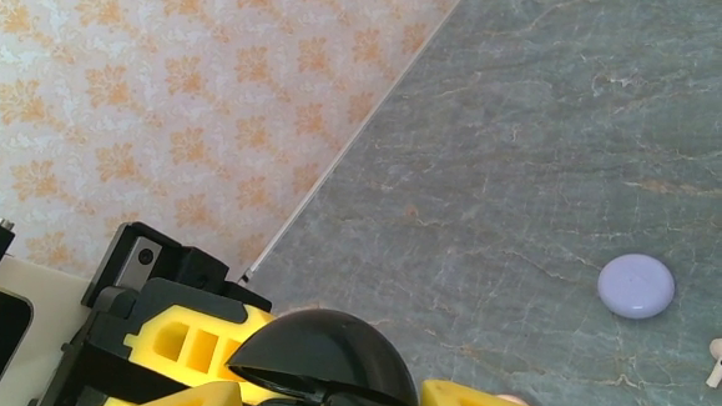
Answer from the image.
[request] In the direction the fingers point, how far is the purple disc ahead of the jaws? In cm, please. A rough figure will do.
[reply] 23
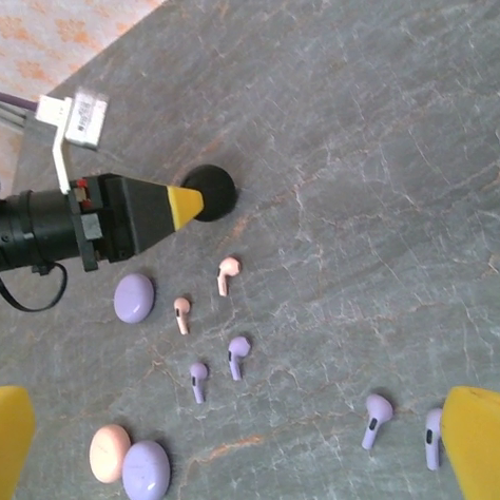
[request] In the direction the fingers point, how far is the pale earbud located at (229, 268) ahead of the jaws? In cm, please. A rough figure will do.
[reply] 23
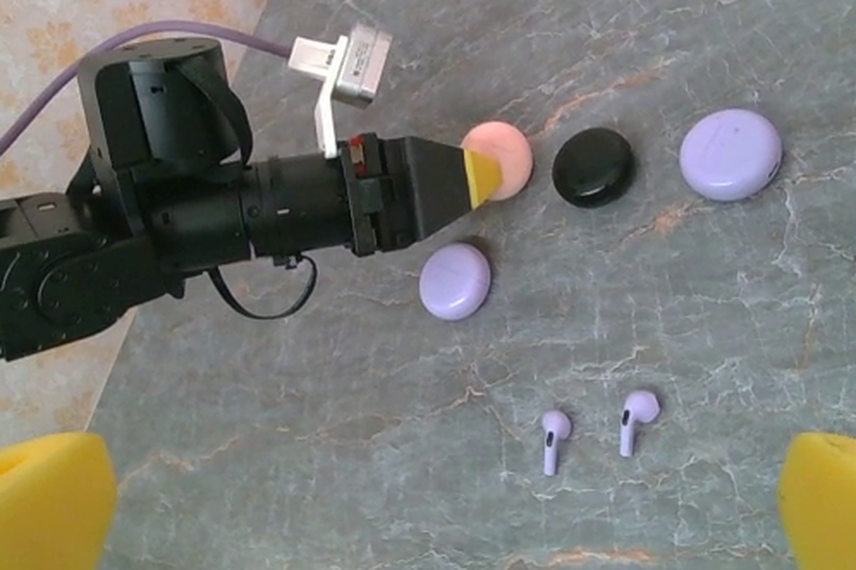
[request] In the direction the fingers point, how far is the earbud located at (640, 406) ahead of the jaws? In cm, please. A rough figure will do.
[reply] 18
